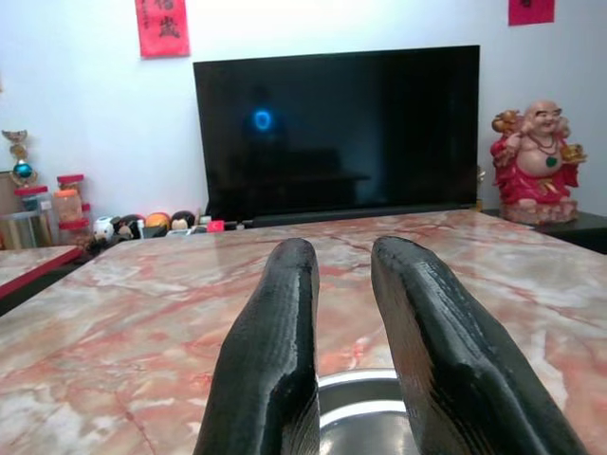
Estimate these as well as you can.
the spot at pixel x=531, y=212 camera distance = 141.1 centimeters
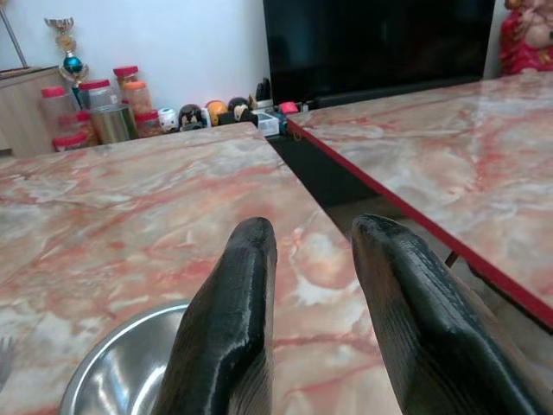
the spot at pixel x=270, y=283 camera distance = 7.5 centimeters
